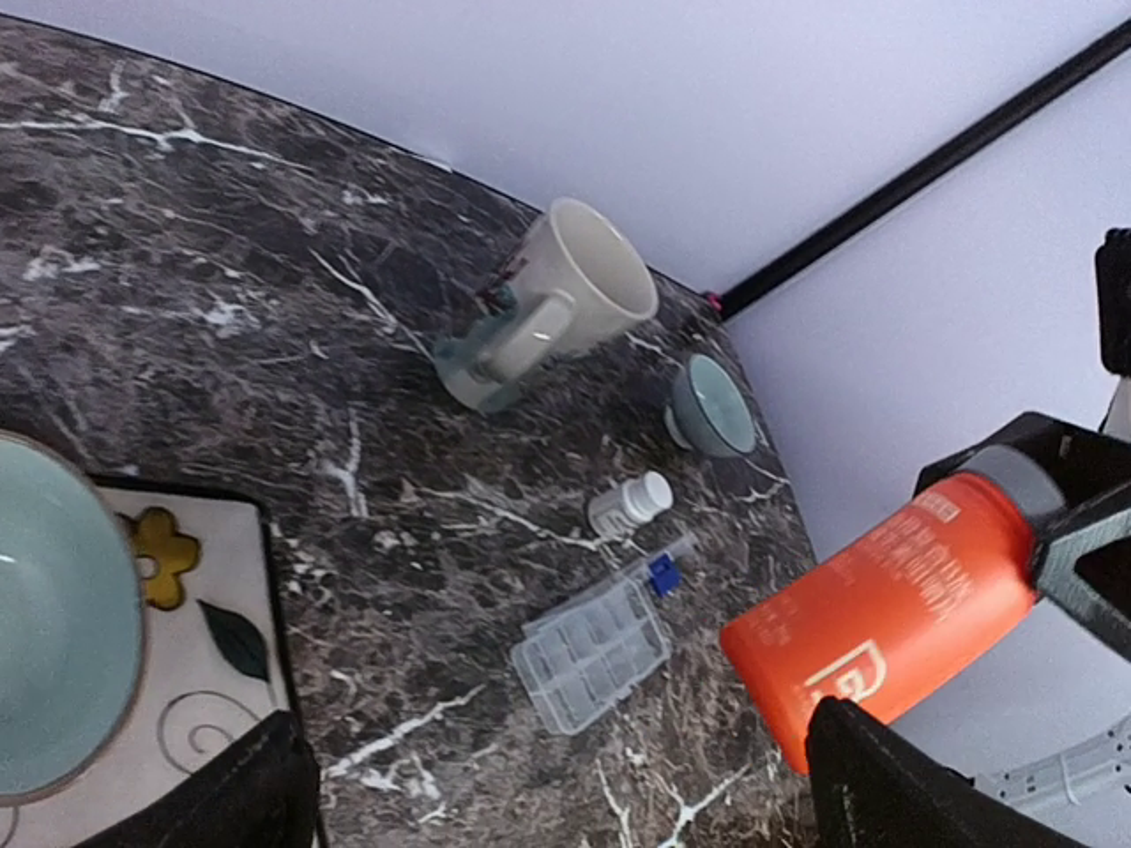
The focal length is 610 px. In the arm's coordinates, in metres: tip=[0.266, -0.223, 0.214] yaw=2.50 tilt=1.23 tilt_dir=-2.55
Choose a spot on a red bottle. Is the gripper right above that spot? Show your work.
Red bottle: pixel (916, 599)
Going straight down, the gripper lands at: (243, 773)
Offset right in the image: about 0.088 m
Offset up in the image: about 0.032 m
Image right, in the arm's axes = (cos(yaw), sin(yaw)) = (cos(2.50), sin(2.50)) = (-0.801, 0.598)
Image up, in the arm's axes = (-sin(yaw), cos(yaw)) = (-0.598, -0.801)
Move = offset right * image right + offset up * image up = 0.088 * (-0.801, 0.598) + 0.032 * (-0.598, -0.801) = (-0.090, 0.027) m
Goal = tip + move = (0.266, -0.223) + (-0.090, 0.027) = (0.176, -0.196) m
Distance to move = sqrt((-0.090)^2 + 0.027^2) = 0.094 m
Lined up (within 0.02 m)? 0.094 >= 0.02, so no
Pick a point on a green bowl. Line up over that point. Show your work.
Green bowl: pixel (73, 631)
Going straight down, the gripper lands at: (243, 773)
Offset right in the image: about -0.085 m
Offset up in the image: about 0.029 m
Image right, in the arm's axes = (cos(yaw), sin(yaw)) = (cos(2.50), sin(2.50)) = (-0.801, 0.598)
Image up, in the arm's axes = (-sin(yaw), cos(yaw)) = (-0.598, -0.801)
Move = offset right * image right + offset up * image up = -0.085 * (-0.801, 0.598) + 0.029 * (-0.598, -0.801) = (0.051, -0.074) m
Goal = tip + move = (0.266, -0.223) + (0.051, -0.074) = (0.317, -0.297) m
Distance to move = sqrt(0.051^2 + (-0.074)^2) = 0.090 m
Lined up already (within 0.02 m)? 0.090 >= 0.02, so no
